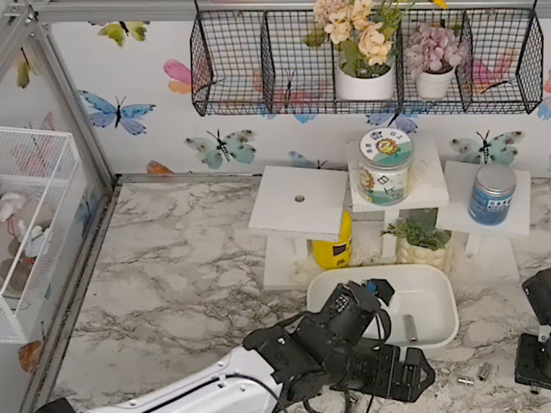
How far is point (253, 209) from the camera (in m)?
0.972
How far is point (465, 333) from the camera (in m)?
1.004
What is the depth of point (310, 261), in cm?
107.9
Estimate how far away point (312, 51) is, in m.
1.002
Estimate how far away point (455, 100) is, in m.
0.992
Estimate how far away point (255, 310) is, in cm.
103.1
